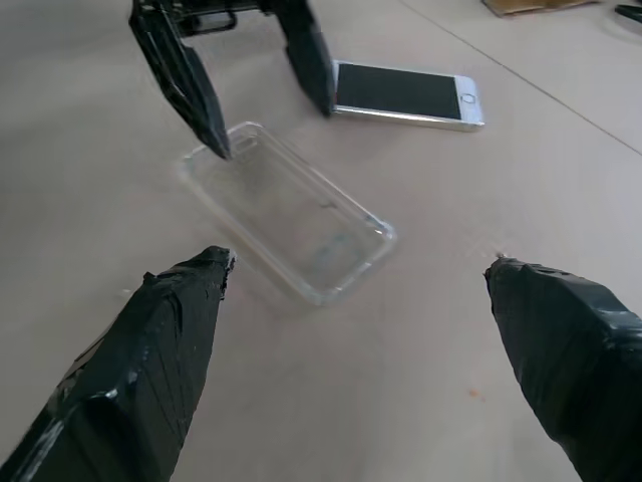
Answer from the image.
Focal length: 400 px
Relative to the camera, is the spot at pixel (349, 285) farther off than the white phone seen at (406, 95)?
no
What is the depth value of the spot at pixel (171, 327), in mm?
68 millimeters
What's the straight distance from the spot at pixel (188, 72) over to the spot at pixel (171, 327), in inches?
5.7 inches
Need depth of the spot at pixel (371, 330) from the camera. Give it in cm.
18.4 centimeters
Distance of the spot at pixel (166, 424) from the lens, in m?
0.066 meters
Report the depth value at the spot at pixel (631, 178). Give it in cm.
25.0 centimeters
